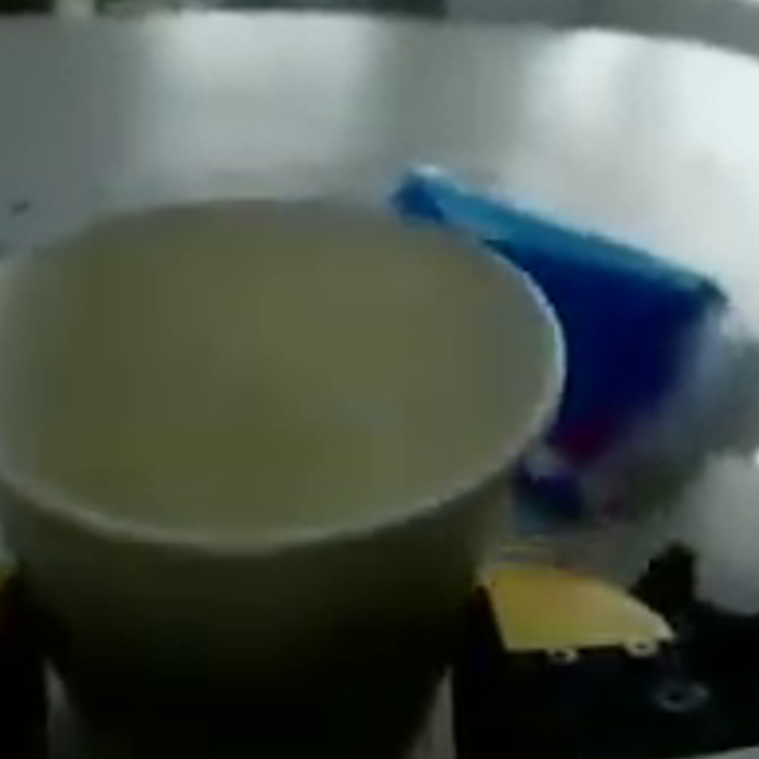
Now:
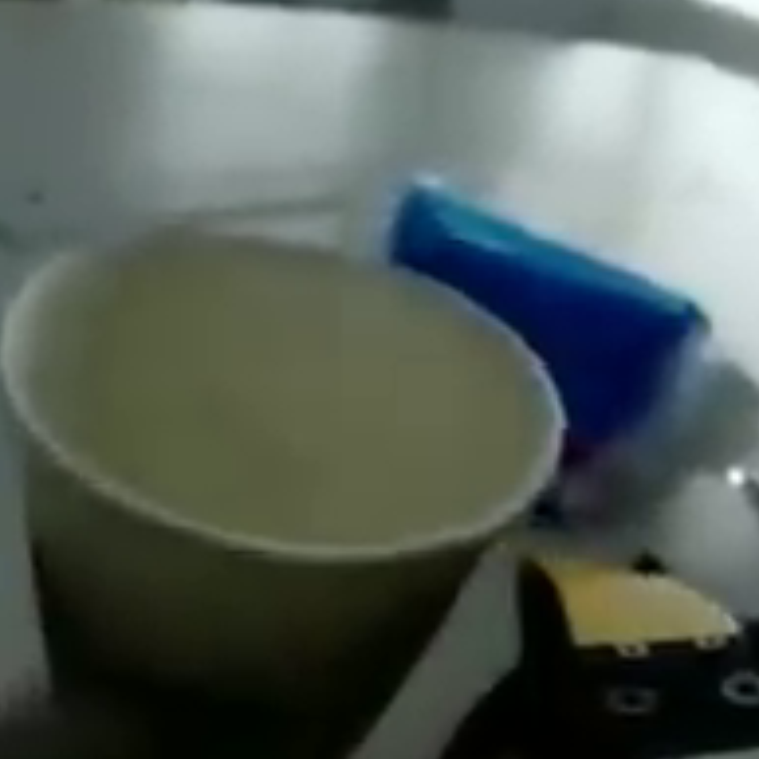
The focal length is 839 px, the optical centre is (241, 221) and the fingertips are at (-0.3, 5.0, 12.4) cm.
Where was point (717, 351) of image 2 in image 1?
[737, 327]
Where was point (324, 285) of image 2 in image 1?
[300, 233]
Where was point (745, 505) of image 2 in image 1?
out of view
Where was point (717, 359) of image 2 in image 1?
[738, 335]
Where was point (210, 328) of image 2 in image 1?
[182, 298]
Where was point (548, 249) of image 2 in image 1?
[551, 231]
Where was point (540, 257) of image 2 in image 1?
[543, 238]
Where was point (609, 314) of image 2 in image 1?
[619, 291]
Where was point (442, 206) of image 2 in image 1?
[441, 194]
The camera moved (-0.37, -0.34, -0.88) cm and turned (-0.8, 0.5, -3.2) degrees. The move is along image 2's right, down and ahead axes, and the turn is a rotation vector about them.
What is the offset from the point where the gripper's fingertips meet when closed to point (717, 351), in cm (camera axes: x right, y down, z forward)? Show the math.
In image 1: (737, 327)
Lens distortion: too large to triangulate
Depth ≈ 20.5 cm
Right of the camera ≈ 13.3 cm
Down from the camera ≈ 3.6 cm
Offset = (right, down, depth) − fingertips = (13.3, 3.6, 20.5) − (-0.3, 5.0, 12.4) = (13.6, -1.4, 8.1) cm
Between the fingers? no
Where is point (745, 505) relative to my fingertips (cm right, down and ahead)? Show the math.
In image 1: out of view, so can't triangulate
Depth ≈ 20.7 cm
Right of the camera ≈ 15.0 cm
Down from the camera ≈ 8.5 cm
Offset = (right, down, depth) − fingertips = (15.0, 8.5, 20.7) − (-0.3, 5.0, 12.4) = (15.3, 3.5, 8.3) cm
Between the fingers? no
